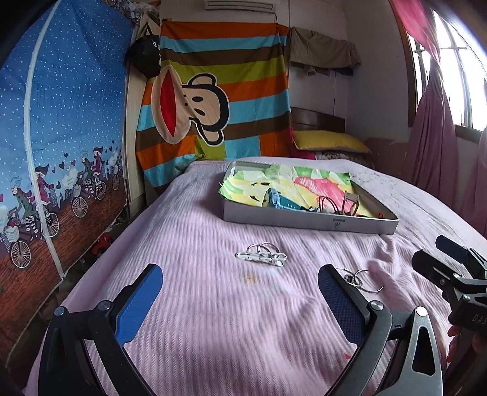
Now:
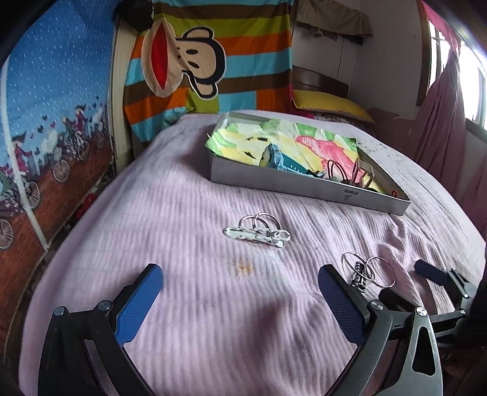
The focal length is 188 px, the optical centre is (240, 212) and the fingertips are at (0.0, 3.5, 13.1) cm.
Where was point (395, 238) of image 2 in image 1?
[383, 253]
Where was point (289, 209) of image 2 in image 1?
[286, 239]
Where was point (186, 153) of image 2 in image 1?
[202, 199]
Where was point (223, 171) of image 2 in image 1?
[233, 212]
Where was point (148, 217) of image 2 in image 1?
[178, 245]
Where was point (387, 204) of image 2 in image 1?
[375, 226]
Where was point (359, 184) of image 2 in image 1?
[349, 213]
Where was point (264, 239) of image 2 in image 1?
[266, 259]
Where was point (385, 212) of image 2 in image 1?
[375, 233]
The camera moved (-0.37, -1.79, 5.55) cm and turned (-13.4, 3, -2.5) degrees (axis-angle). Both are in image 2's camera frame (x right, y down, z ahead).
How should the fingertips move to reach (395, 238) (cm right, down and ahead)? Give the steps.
In image 1: (383, 253)
Lens distortion: too large to triangulate
Estimated depth ≈ 19.5 cm
Right of the camera ≈ 21.8 cm
Down from the camera ≈ 3.7 cm
Offset = (right, down, depth) - fingertips = (21.8, 3.7, 19.5) - (0.0, 3.5, 13.1) = (21.8, 0.2, 6.4) cm
If I closed now, would that point be between the fingertips? no
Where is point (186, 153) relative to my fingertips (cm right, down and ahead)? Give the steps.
In image 1: (202, 199)
Lens distortion: small
With the camera's turn undone = (202, 199) rotated by (13.4, -3, 2.5) degrees = (191, 151)
Parallax in x = 191 - 186 = 5 px, too small to triangulate
Estimated depth ≈ 24.0 cm
Right of the camera ≈ -7.3 cm
Down from the camera ≈ -8.0 cm
Offset = (right, down, depth) - fingertips = (-7.3, -8.0, 24.0) - (0.0, 3.5, 13.1) = (-7.3, -11.5, 10.9) cm
If I closed now, would that point be between the fingertips? no
